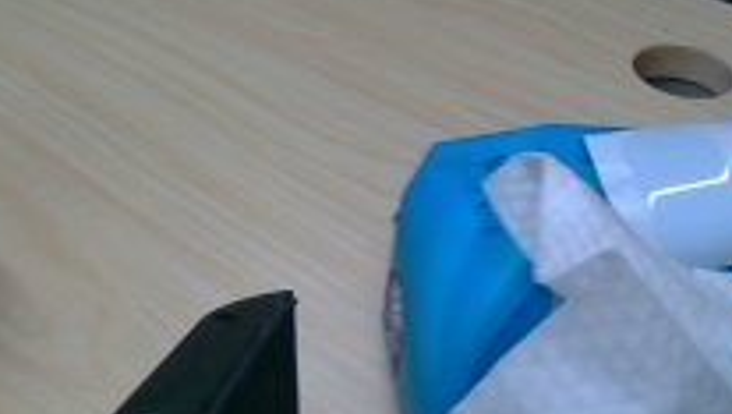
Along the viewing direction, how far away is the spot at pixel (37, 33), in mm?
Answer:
398 millimeters or so.
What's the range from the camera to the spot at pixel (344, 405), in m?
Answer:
About 0.225 meters from the camera.
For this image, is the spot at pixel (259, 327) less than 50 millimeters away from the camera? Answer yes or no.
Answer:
No.
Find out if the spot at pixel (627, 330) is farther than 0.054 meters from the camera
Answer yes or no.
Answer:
Yes.
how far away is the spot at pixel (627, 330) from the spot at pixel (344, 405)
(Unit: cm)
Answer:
Roughly 14.3 centimeters in a straight line.
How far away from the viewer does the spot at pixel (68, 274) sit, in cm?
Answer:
Approximately 27.1 centimeters.
